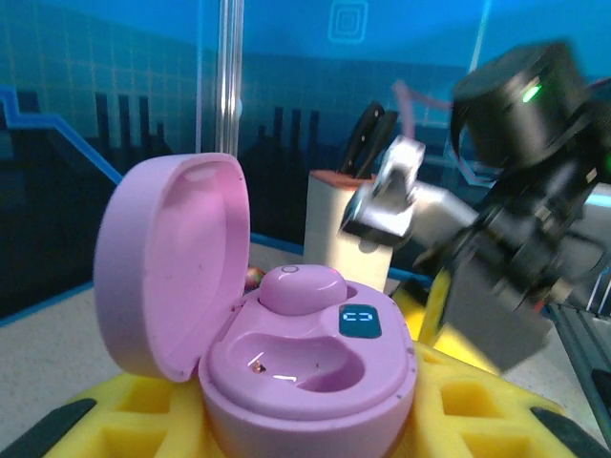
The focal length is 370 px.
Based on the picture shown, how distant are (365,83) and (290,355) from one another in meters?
0.74

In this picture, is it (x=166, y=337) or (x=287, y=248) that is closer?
(x=166, y=337)

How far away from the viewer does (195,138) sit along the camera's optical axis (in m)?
0.80

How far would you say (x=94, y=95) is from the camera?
569mm

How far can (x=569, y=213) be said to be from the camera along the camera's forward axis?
24.1 cm

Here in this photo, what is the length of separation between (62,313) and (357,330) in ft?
1.89

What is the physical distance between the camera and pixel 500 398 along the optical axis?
6.3 centimetres

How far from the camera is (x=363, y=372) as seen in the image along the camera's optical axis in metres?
0.06

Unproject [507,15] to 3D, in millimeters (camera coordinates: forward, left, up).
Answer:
(621, -341, 359)

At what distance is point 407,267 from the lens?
2.621ft

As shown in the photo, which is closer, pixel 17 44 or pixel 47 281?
pixel 17 44

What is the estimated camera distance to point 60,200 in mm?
553

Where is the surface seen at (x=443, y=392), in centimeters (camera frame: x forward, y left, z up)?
(6.6, -2.5, -2.9)

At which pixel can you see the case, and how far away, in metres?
[305,367], 0.070 metres

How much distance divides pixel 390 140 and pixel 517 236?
57.3 cm

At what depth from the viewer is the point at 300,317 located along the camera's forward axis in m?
0.08

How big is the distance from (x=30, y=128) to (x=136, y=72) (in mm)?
205

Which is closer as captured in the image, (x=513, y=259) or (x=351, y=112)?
(x=513, y=259)
